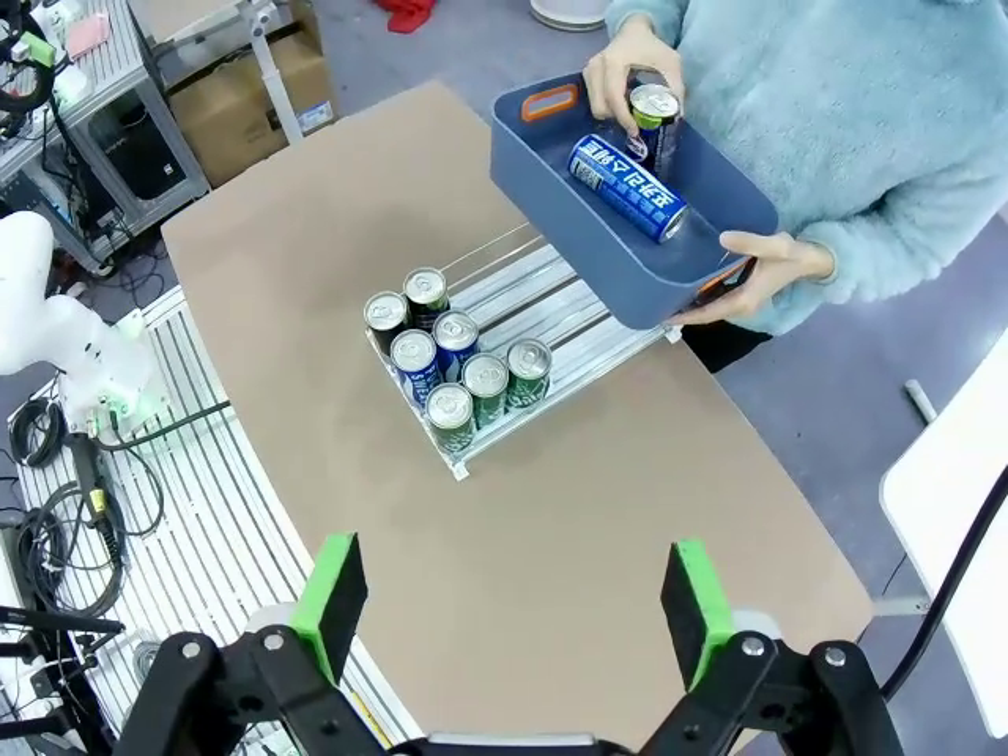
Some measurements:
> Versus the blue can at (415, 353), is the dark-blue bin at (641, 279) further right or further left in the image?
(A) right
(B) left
A
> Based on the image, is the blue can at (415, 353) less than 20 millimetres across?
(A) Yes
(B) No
B
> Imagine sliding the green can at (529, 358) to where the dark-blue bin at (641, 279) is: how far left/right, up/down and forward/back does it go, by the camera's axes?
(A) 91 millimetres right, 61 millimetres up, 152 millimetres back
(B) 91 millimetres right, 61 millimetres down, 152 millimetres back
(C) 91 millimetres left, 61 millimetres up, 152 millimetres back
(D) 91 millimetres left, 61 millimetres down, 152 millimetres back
A
